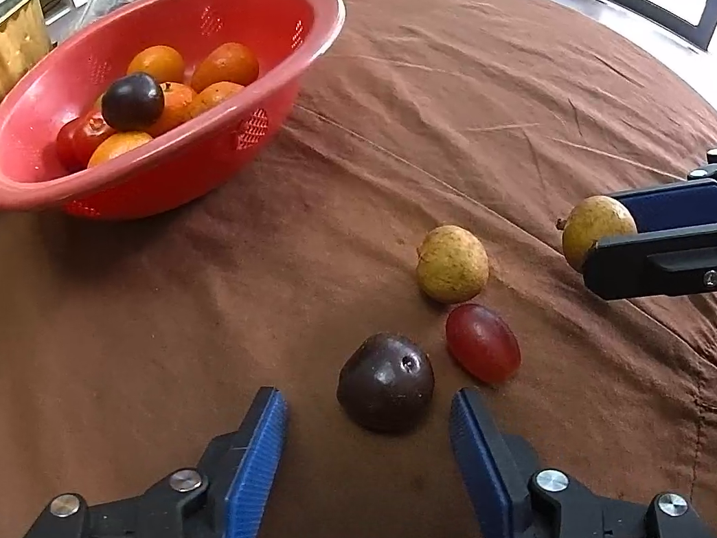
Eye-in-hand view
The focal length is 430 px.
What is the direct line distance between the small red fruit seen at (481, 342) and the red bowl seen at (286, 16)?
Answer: Estimated: 19 cm.
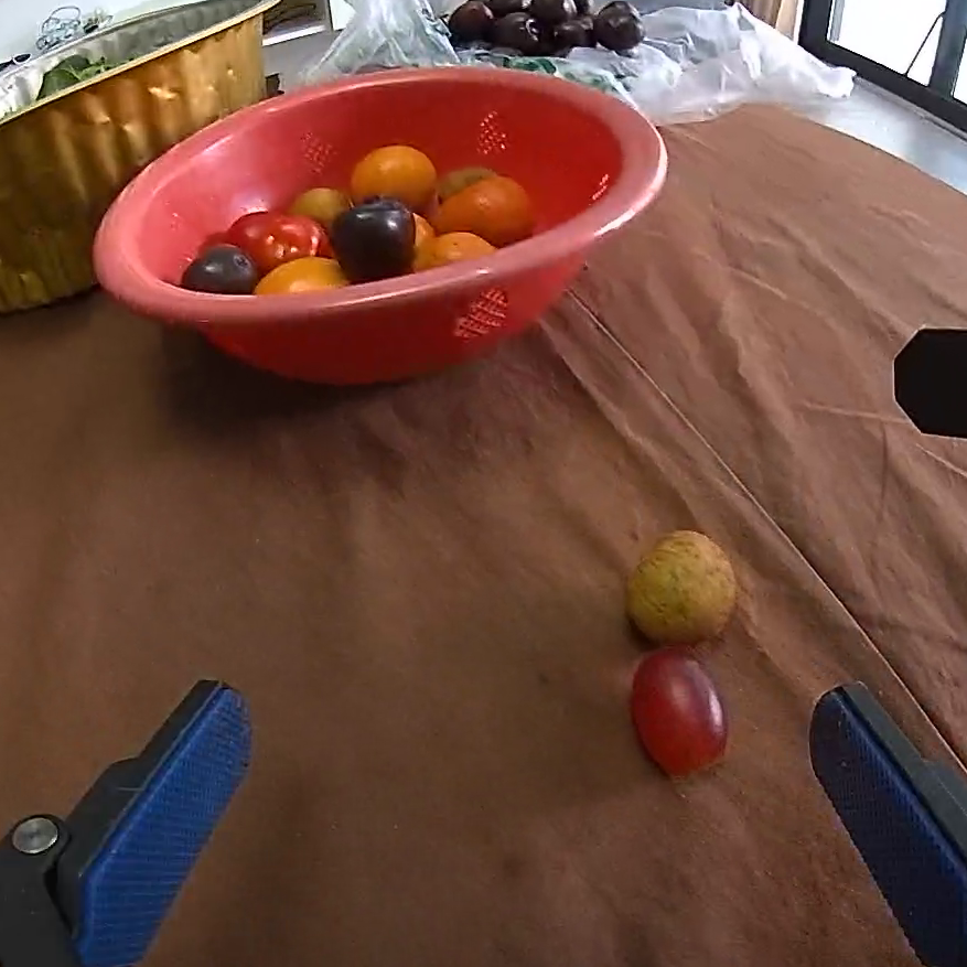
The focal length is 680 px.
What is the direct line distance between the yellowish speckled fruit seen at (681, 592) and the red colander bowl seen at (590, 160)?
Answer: Estimated: 17 cm.
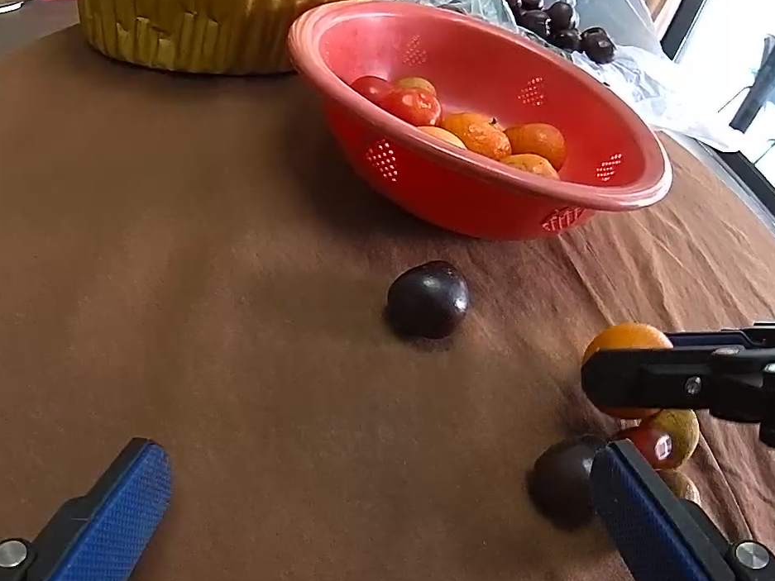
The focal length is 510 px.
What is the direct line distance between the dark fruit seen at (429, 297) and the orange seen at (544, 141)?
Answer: Estimated: 13 cm.
